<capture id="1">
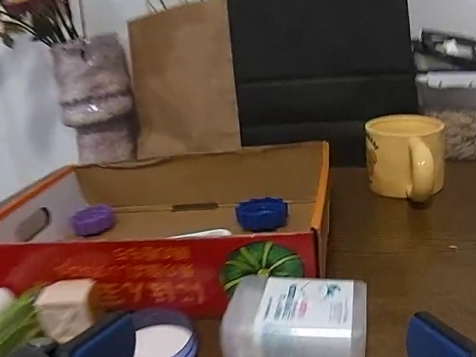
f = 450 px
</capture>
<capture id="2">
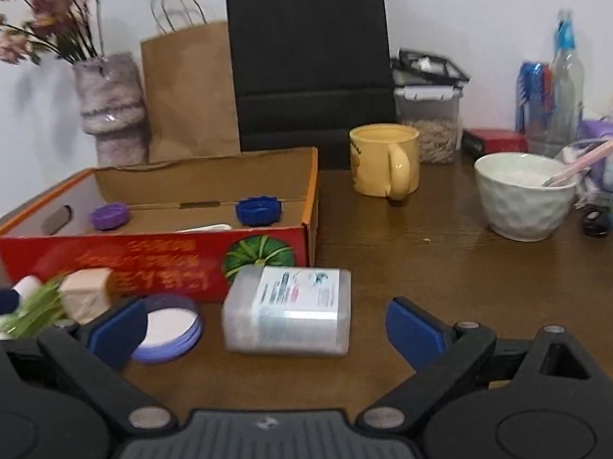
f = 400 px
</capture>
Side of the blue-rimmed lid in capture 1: left.
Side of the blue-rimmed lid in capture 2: left.
